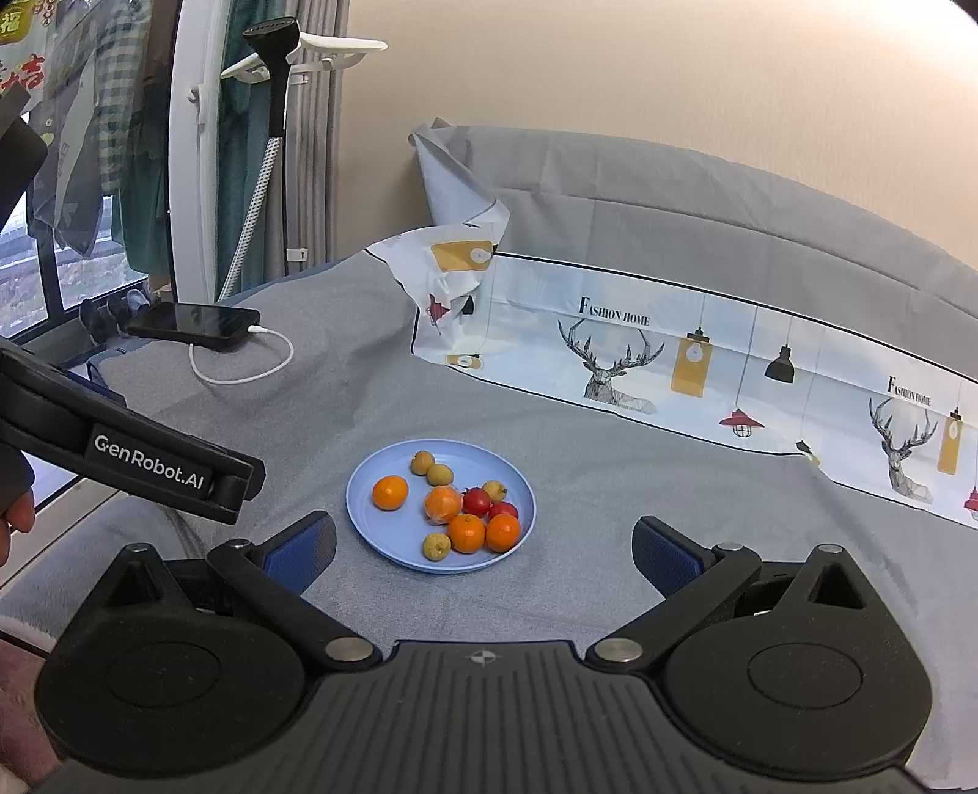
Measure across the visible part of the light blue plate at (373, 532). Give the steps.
Actual size ≈ 19.5 cm
Edges: (346, 506), (536, 506)
Size in the image = 536 − 346 = 190 px
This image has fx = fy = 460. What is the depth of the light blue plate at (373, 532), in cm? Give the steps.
Distance from the camera = focal length × actual size / size in the image = 460 × 19.5 / 190 = 47.2 cm
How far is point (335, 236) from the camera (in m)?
1.148
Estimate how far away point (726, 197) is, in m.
0.634
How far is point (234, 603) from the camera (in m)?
0.072
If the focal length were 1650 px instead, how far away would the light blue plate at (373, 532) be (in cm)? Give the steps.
Distance from the camera = focal length × actual size / size in the image = 1650 × 19.5 / 190 = 169.3 cm
